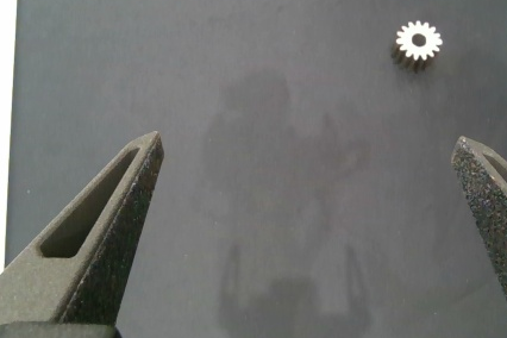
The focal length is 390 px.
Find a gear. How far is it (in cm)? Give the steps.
Position in the image: (417, 43)
Edges: (404, 65), (429, 24)
Size in pixels = sqrt((429 - 404)**2 + (65 - 24)**2) = 48 px
Actual size ~ 4.4 cm
Distance = focal length * actual size / size in pixels = 390 * 4.4 / 48 = 35.8 cm
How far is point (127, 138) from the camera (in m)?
0.378
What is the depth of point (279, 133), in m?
0.377
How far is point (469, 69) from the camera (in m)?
0.387
